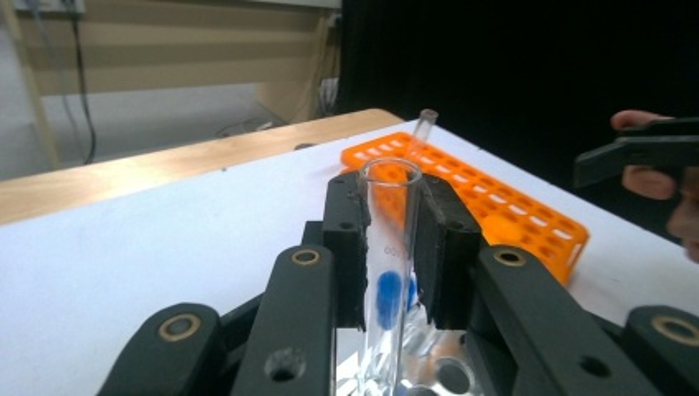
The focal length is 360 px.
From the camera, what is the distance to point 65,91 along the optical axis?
1211mm

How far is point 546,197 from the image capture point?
50.2cm

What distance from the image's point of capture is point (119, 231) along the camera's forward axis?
30.2cm

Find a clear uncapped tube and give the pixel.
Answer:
(388,248)

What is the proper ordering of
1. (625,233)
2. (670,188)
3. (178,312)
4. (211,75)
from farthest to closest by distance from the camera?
(211,75), (625,233), (670,188), (178,312)

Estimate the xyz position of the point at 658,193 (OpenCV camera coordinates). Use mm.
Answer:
(232, -3, 266)

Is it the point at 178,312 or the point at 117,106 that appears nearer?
the point at 178,312

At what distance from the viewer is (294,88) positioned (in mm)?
1987

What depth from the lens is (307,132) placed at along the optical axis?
1.889 ft

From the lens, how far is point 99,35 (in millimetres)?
1194

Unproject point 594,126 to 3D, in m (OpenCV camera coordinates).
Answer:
(0.659, -0.194, 0.954)

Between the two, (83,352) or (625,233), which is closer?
(83,352)

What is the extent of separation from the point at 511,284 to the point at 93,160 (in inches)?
68.34

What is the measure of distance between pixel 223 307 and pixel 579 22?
1.105 m

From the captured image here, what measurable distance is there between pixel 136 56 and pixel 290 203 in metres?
1.283

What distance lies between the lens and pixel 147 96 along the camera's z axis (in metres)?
2.068

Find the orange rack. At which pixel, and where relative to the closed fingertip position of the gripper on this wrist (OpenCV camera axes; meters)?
(497, 205), offset (0.140, 0.005, 0.251)

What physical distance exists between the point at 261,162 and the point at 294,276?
38.6 centimetres

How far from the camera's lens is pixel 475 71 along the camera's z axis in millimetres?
1193
